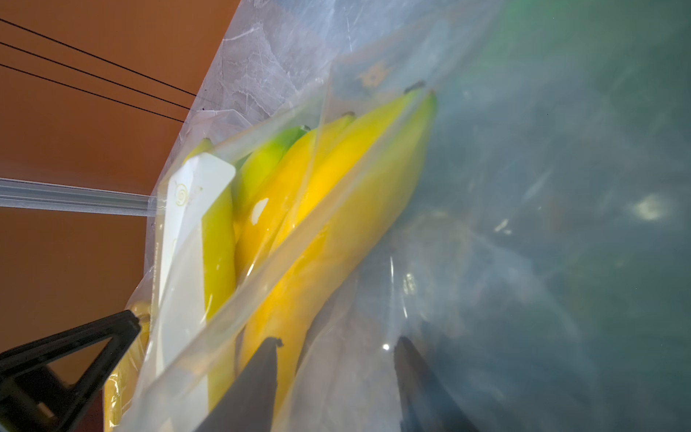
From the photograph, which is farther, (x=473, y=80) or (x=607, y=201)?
(x=473, y=80)

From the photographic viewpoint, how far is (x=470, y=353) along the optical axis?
8.9 cm

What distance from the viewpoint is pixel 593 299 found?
0.070 m

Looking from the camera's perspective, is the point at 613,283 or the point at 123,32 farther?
the point at 123,32

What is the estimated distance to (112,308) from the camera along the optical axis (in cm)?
55.4

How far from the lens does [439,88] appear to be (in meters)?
0.104

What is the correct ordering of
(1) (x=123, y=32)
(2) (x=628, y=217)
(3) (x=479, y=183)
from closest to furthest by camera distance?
(2) (x=628, y=217) → (3) (x=479, y=183) → (1) (x=123, y=32)

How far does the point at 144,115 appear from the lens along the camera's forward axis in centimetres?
43.0

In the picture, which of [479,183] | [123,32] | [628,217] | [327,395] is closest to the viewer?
[628,217]

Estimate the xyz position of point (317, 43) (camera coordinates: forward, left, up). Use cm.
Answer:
(16.9, 2.0, 11.2)

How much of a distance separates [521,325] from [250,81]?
27.2cm

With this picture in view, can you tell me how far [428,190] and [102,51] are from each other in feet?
1.576

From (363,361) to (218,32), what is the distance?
42.8 centimetres

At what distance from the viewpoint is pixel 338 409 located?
0.418 ft

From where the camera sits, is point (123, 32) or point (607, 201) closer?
point (607, 201)

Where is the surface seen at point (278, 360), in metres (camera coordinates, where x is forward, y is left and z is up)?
(0.106, 0.029, -0.058)

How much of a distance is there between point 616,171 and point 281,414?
0.631 feet

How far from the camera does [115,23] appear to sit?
0.992 feet

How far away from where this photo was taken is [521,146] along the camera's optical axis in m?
0.083

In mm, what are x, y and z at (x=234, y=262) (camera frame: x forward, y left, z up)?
(115, 53, -20)

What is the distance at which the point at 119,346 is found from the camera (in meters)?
0.184

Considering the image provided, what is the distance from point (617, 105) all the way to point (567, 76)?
15mm

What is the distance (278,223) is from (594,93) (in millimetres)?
112
